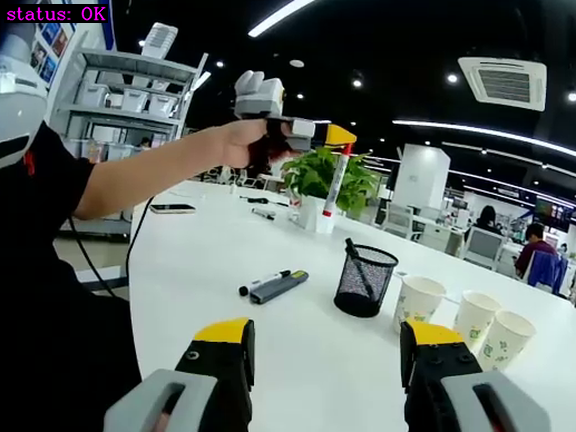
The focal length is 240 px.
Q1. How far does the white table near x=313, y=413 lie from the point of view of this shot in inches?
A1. about 6.0 inches

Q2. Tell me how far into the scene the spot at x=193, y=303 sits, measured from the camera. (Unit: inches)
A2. about 11.5 inches

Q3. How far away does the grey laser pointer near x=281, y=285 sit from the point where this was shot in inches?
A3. about 14.8 inches

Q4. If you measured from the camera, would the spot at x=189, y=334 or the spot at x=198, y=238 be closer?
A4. the spot at x=189, y=334

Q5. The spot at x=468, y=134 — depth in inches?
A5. about 137.9 inches

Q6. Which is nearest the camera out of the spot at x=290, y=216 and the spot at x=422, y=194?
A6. the spot at x=290, y=216

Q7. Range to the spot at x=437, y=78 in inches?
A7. about 91.0 inches

